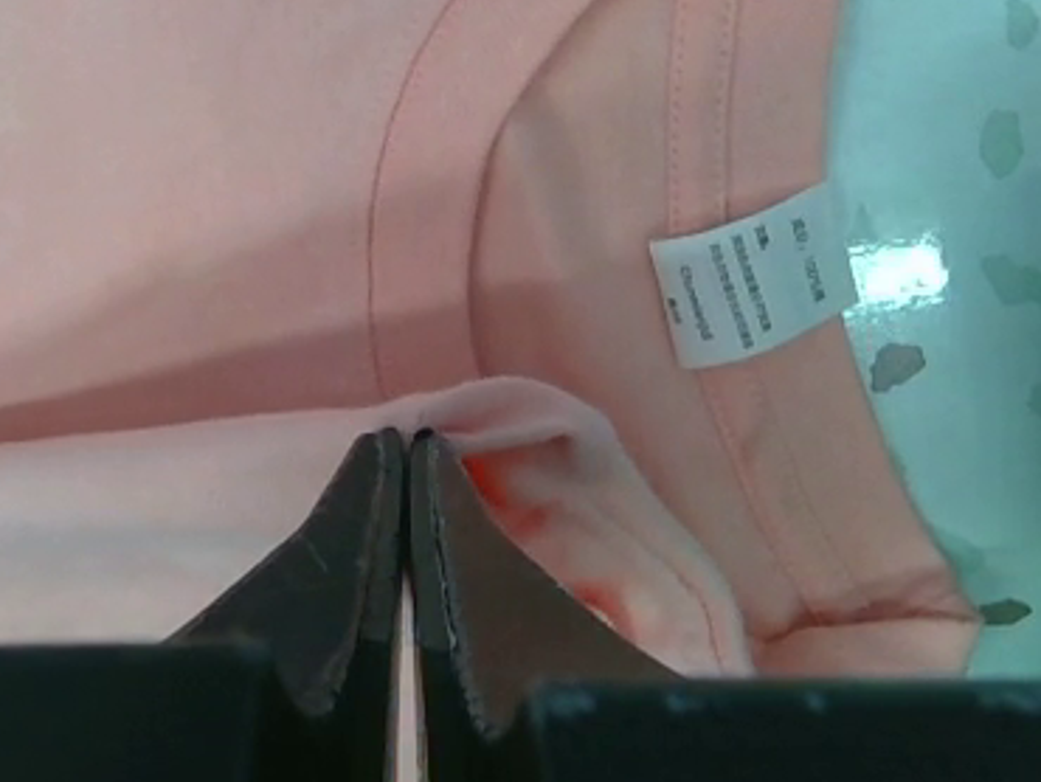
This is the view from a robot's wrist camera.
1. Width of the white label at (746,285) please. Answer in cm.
I'd put it at 3.4 cm.
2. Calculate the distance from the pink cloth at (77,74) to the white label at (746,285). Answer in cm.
About 13.6 cm, straight-line.
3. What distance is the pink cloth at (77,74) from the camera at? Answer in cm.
That's 21.8 cm.
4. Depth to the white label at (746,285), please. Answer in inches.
8.1 in.
